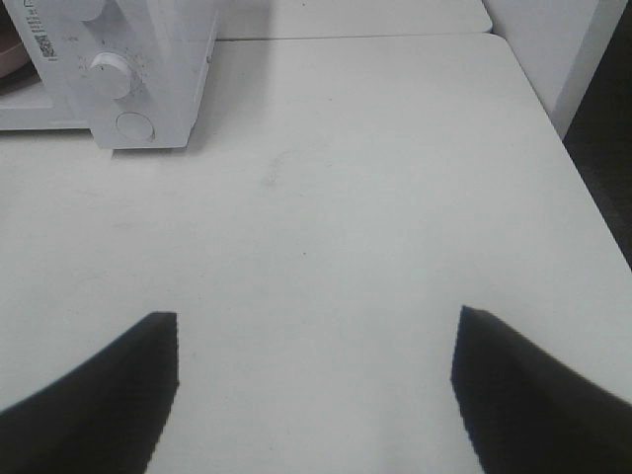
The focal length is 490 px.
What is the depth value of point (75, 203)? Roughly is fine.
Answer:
49 cm
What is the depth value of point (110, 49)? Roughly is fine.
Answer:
43 cm
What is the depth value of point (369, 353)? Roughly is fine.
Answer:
38 cm
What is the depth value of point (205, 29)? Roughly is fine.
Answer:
61 cm
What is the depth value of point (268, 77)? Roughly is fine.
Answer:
64 cm
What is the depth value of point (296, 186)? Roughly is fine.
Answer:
50 cm
